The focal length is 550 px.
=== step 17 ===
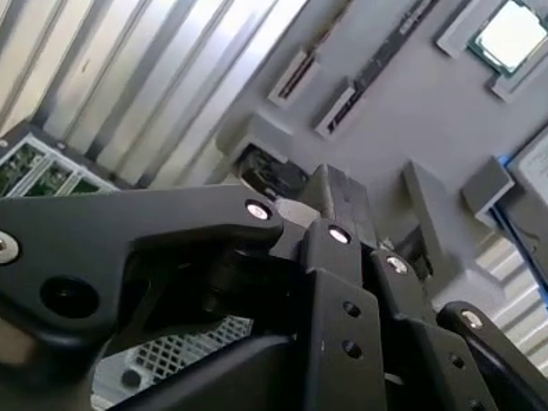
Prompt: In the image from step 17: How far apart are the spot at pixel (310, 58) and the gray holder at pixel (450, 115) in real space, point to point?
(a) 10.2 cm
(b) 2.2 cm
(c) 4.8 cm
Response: a

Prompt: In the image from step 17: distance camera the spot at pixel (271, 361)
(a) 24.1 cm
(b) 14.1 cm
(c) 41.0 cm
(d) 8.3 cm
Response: d

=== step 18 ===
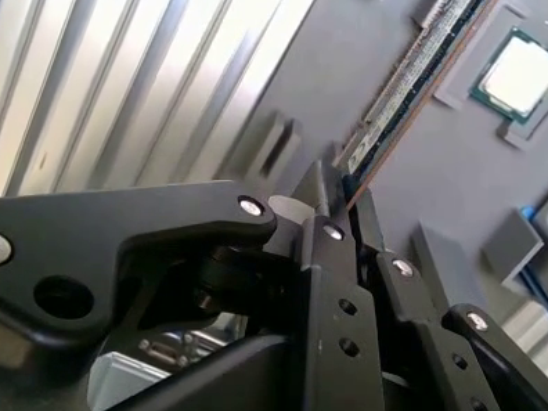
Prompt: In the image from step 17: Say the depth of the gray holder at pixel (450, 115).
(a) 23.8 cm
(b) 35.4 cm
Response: b

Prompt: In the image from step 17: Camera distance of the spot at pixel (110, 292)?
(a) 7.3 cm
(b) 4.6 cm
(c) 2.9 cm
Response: a

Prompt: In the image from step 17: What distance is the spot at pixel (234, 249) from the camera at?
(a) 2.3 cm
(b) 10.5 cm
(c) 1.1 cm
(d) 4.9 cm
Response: b

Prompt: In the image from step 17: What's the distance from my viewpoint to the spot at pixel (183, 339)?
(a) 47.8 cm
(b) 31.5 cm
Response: b

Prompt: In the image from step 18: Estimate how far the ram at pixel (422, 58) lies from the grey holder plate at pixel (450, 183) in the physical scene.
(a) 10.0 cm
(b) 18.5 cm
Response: b

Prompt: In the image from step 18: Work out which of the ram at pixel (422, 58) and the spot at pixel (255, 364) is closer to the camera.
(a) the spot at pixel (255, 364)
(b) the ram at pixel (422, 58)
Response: a

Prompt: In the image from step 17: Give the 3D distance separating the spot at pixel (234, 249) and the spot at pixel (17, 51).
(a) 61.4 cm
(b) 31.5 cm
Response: b

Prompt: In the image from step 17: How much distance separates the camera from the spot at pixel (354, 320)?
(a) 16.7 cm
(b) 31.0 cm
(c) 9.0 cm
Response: c

